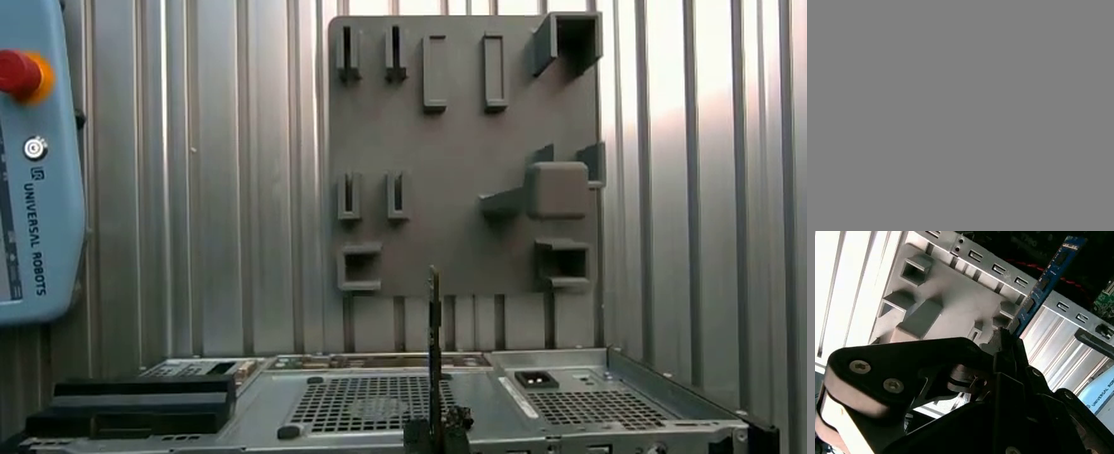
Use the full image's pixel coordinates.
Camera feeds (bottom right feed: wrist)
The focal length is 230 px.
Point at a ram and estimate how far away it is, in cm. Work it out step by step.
Position in the image: (1047, 279)
Edge pixels: (1011, 331), (1077, 237)
Span in pixels = sqrt((1077 - 1011)**2 + (331 - 237)**2) = 115 px
Actual span ~ 7.2 cm
Depth = focal length * actual span / span in pixels = 230 * 7.2 / 115 = 14.4 cm
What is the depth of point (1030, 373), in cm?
12.7
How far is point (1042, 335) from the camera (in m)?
0.403
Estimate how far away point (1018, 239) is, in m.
0.319
